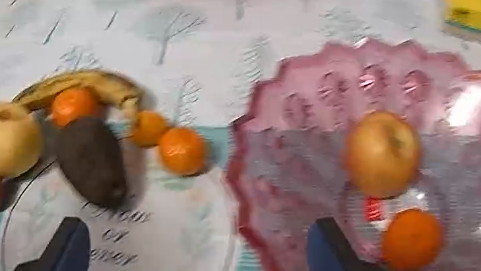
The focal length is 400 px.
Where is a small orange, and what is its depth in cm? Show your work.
Location: (183, 153)
Edges: (182, 127), (182, 175)
Size in the image = 175 − 127 = 48 px
True size ≈ 3.9 cm
Distance = focal length × true size ÷ size in the image = 400 × 3.9 ÷ 48 = 32.5 cm
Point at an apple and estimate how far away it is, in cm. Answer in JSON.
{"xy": [381, 158], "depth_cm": 26.6}
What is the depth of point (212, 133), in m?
0.369
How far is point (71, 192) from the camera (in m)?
0.334
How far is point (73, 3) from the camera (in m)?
0.563
